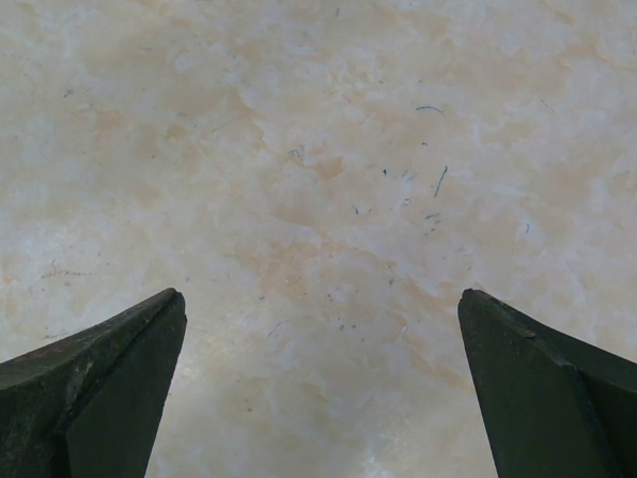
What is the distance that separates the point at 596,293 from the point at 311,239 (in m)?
0.192

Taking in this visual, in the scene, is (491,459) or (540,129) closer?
(491,459)

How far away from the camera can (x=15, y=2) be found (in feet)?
1.164

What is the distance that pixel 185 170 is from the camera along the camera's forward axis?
32.2 cm

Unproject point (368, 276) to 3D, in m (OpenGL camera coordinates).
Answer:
(0.033, -0.024, -0.302)

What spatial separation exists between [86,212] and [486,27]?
31.9 cm

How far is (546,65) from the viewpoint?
13.15 inches

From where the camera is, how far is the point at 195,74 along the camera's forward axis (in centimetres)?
33.8

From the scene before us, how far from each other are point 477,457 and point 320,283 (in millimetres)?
143

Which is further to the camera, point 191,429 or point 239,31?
point 239,31

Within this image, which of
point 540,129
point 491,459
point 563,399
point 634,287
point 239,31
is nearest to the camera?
point 563,399

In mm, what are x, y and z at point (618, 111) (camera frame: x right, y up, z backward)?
(219, 93, -325)

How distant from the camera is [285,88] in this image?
1.096 feet

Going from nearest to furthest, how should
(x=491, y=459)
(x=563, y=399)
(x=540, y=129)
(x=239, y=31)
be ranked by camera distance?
1. (x=563, y=399)
2. (x=491, y=459)
3. (x=540, y=129)
4. (x=239, y=31)

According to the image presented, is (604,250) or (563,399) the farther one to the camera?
(604,250)

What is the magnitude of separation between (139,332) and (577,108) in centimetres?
33.5

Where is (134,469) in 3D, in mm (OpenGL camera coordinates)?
(-44, -55, -112)

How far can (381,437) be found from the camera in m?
0.280

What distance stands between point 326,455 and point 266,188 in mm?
174

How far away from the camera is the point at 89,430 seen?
0.091m

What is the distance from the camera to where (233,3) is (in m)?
0.351

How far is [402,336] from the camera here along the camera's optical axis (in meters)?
0.293

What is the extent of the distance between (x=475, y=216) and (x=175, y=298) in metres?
0.226
